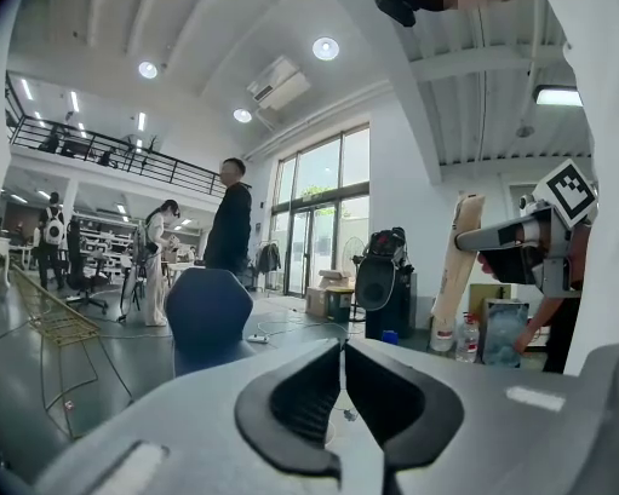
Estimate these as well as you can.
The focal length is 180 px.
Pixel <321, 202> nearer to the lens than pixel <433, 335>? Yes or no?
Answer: no
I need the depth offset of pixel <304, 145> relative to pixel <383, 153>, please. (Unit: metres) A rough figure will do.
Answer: approx. 1.9 m
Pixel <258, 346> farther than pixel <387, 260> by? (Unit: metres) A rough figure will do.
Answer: approx. 0.4 m
